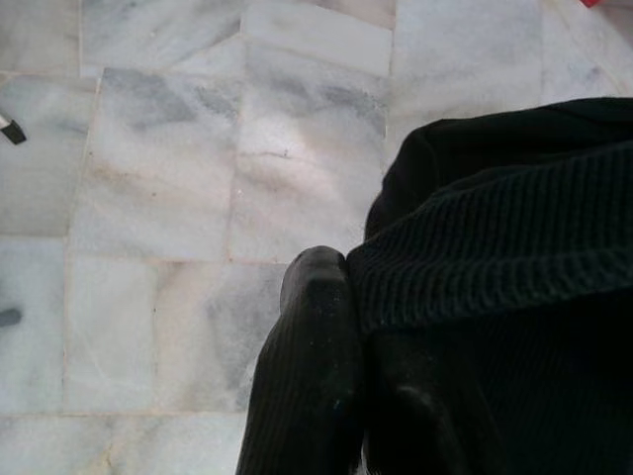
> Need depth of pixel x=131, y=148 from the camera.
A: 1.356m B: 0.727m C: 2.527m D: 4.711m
B
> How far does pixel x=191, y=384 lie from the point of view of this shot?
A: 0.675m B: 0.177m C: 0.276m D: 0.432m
A
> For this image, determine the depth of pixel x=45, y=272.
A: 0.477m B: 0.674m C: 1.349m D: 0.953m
B
